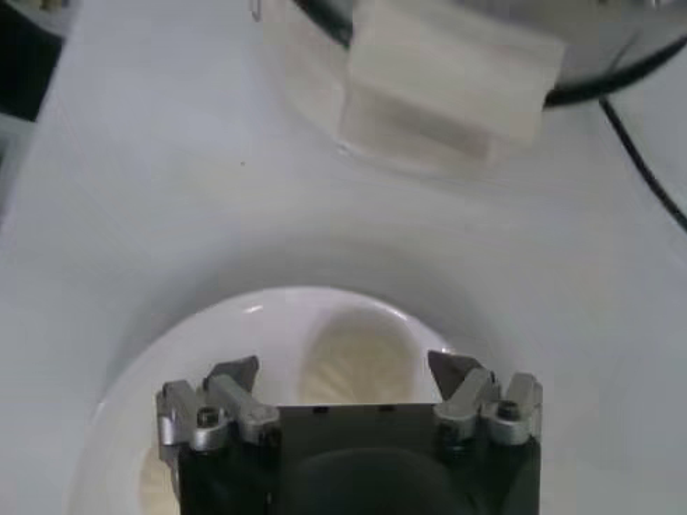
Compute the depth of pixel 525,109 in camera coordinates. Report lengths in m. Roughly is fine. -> 0.18m
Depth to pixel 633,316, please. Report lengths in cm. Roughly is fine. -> 39cm
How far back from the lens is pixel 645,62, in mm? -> 216mm
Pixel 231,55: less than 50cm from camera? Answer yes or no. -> Yes
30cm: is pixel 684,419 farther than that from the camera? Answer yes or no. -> Yes
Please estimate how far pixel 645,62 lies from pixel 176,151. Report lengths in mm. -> 308mm
